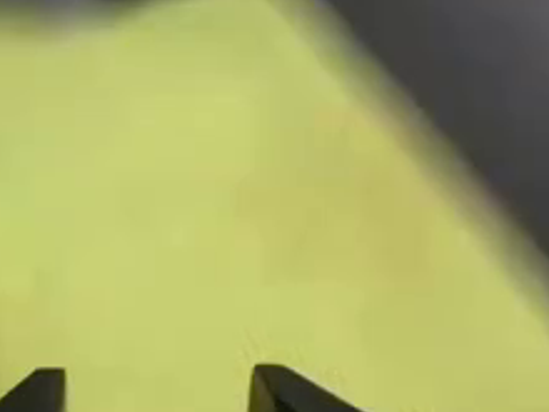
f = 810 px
### I'd like the distance from the camera to the point at column 165, row 113. Measure in m. Round it.
I'd say 0.30 m.

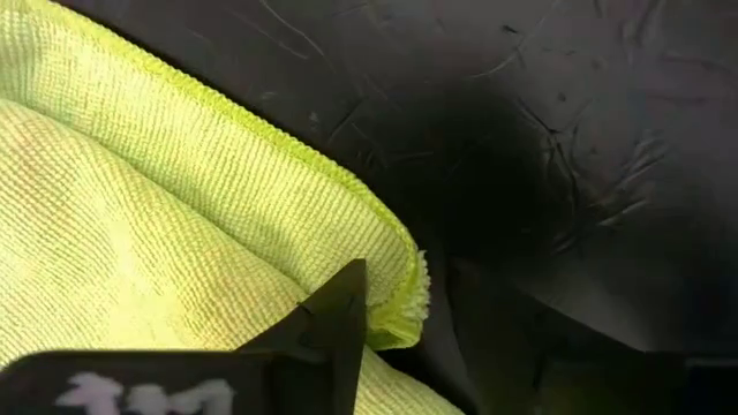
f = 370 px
### I'd like the distance from the camera to the point at column 472, row 376. Measure in m. Round it.
I'd say 0.09 m.

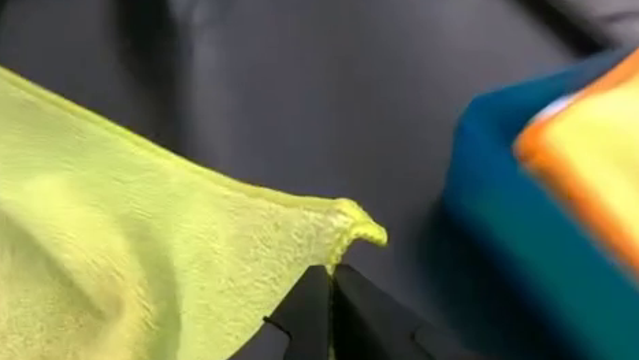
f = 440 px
### I'd like the distance from the camera to the point at column 445, row 345. Measure in m. Round it.
I'd say 0.07 m.

